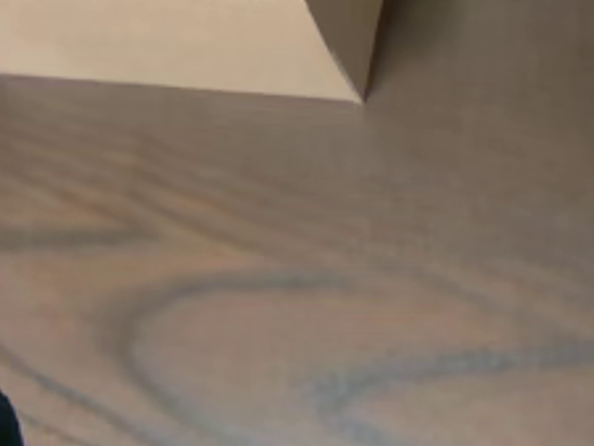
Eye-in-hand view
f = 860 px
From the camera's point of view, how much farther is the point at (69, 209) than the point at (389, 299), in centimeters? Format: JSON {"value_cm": 5.5}
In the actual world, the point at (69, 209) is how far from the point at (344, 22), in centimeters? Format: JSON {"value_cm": 15.8}
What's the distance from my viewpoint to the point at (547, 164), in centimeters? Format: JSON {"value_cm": 34.5}
